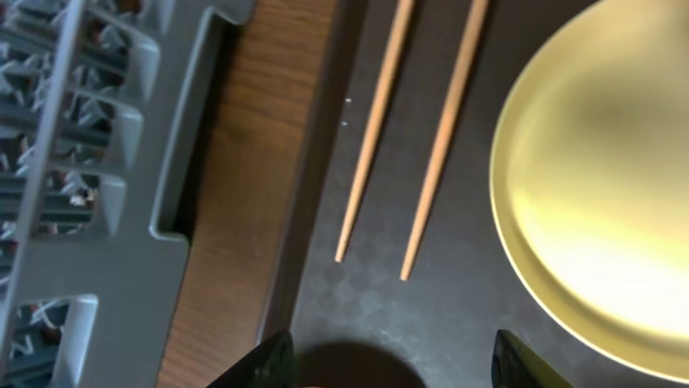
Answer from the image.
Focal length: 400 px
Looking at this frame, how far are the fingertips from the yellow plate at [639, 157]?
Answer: Approximately 17.4 cm
